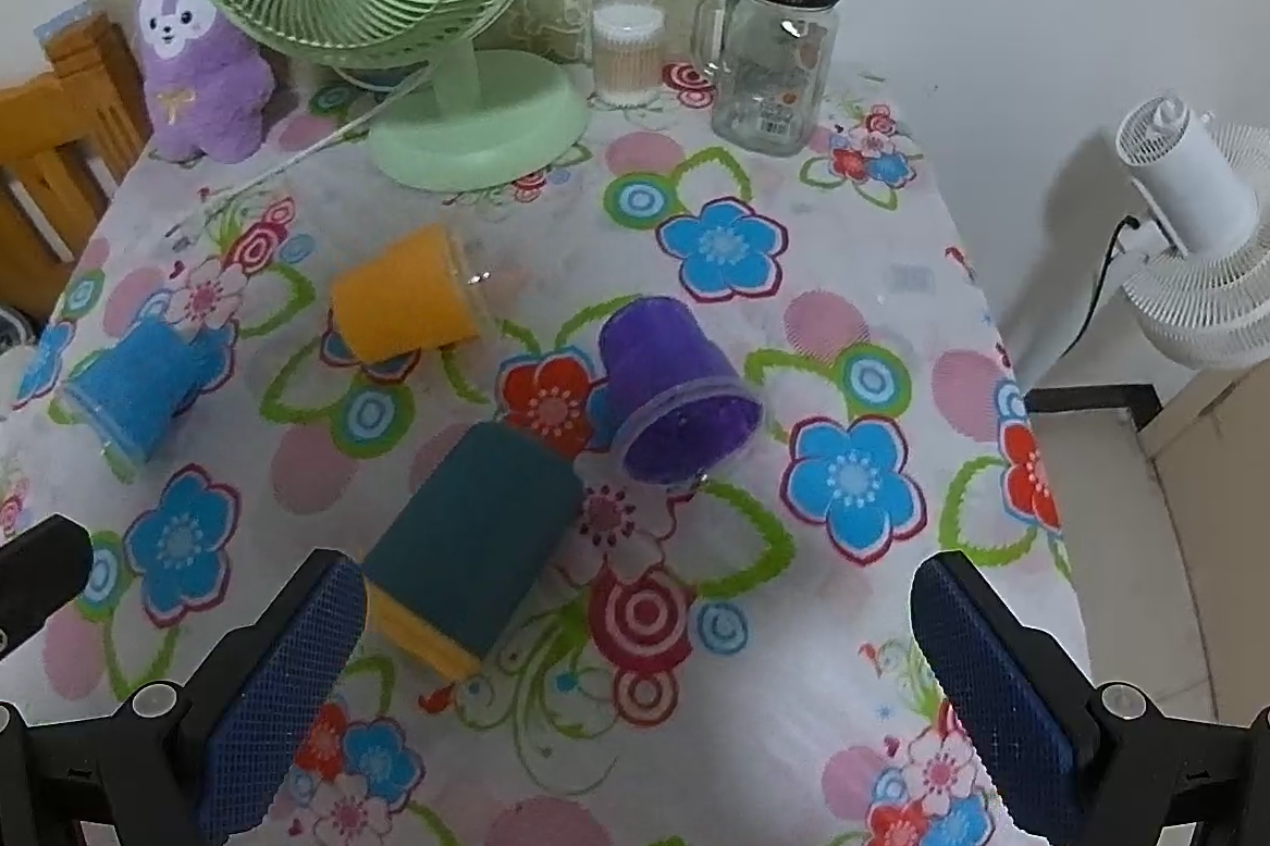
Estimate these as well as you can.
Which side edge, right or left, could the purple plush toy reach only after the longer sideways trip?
right
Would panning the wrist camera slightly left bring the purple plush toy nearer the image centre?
yes
